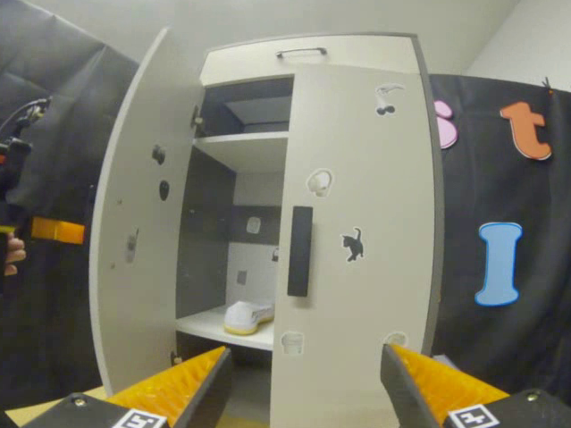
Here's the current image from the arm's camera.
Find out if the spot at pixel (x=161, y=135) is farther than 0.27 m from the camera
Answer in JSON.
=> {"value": true}
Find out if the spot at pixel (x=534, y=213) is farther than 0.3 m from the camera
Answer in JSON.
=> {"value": true}
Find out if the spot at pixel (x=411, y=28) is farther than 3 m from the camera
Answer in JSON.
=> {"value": false}
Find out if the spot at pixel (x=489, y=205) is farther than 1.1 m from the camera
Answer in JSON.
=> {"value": false}
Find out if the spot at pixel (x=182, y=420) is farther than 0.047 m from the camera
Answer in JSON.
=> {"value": true}
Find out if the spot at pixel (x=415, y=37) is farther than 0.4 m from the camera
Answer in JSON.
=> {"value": true}
